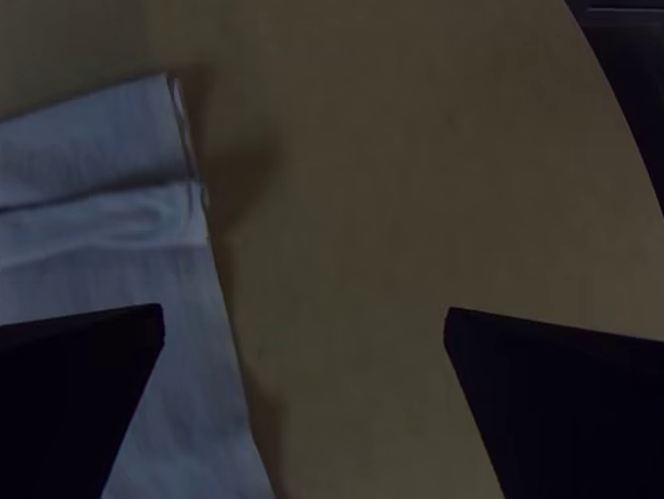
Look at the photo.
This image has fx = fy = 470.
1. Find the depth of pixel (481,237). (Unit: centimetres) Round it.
25 cm.
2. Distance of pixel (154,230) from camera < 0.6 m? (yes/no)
Yes.
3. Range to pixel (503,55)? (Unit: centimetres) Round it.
28 cm.
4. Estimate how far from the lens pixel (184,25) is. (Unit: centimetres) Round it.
26 cm.
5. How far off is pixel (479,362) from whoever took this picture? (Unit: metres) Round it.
0.09 m.
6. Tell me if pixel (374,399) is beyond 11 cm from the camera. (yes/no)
Yes.
